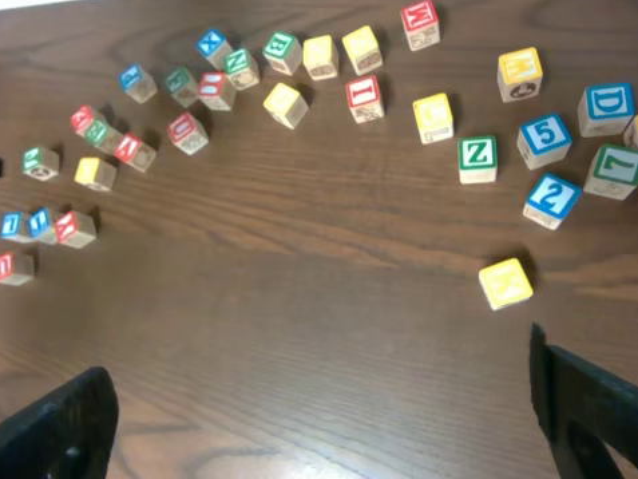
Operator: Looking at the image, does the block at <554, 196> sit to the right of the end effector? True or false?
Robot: True
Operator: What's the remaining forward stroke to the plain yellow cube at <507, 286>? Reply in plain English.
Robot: It's 213 millimeters.
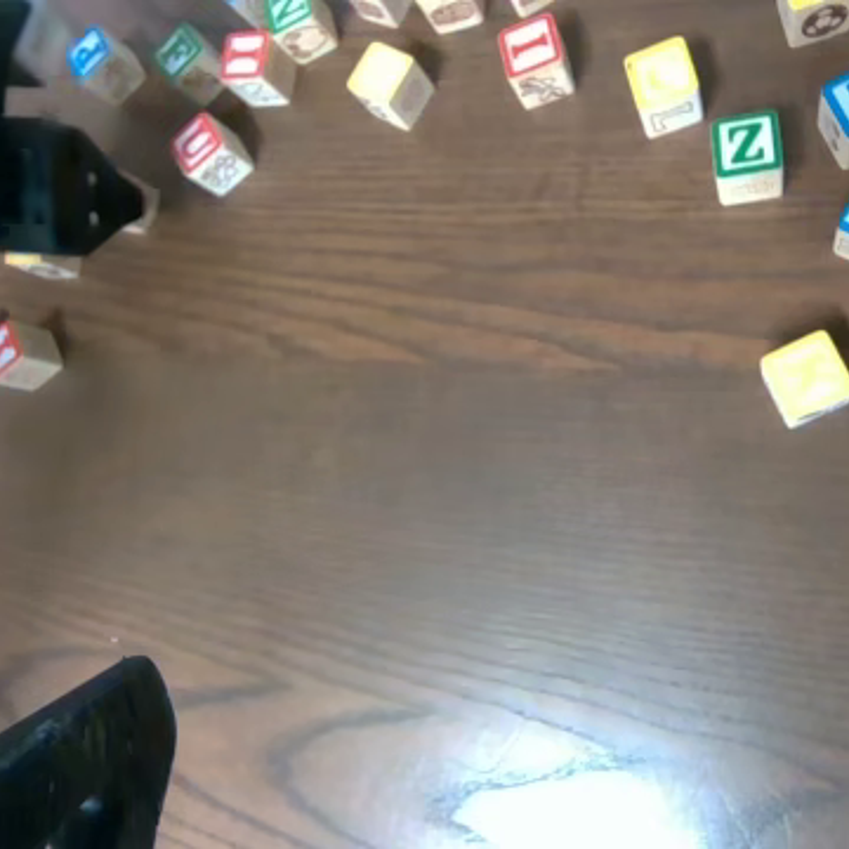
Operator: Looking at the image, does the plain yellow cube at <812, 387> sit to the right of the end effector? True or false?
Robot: True
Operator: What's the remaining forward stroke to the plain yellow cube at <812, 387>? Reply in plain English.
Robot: It's 229 millimeters.
